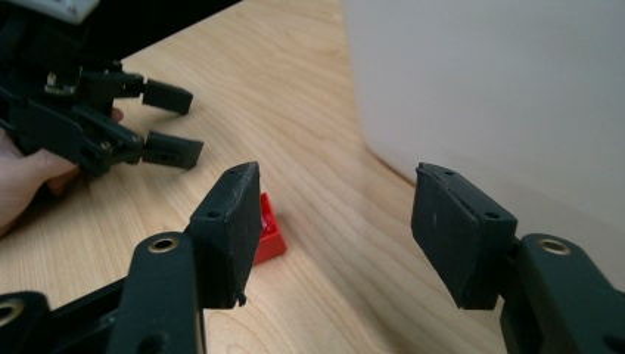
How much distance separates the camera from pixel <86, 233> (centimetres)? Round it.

Pixel <86, 233> sits about 23 cm away.

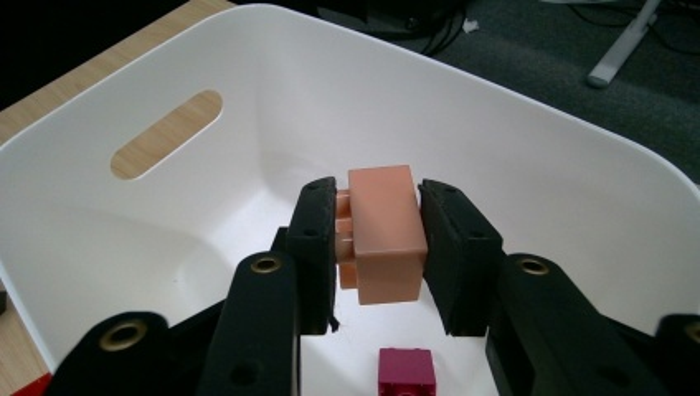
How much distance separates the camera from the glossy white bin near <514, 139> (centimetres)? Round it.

The glossy white bin near <514, 139> sits about 16 cm away.

